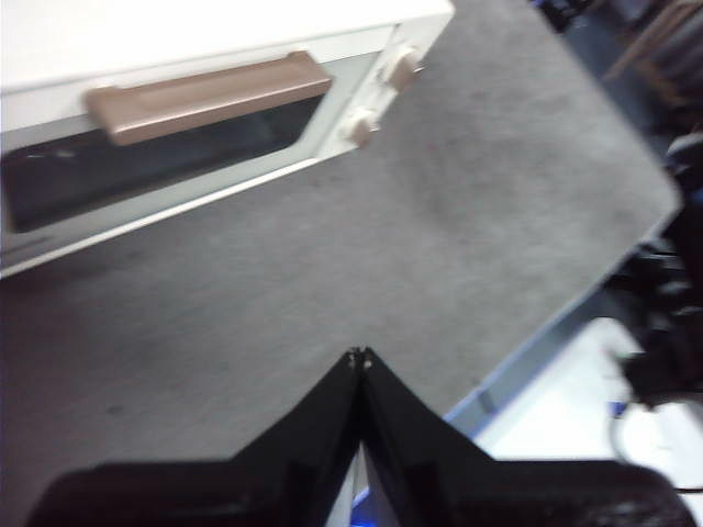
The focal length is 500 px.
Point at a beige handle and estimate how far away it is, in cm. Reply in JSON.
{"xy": [145, 112], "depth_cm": 23.4}
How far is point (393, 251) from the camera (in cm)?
52.0
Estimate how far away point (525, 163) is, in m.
0.692
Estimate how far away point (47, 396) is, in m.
0.335
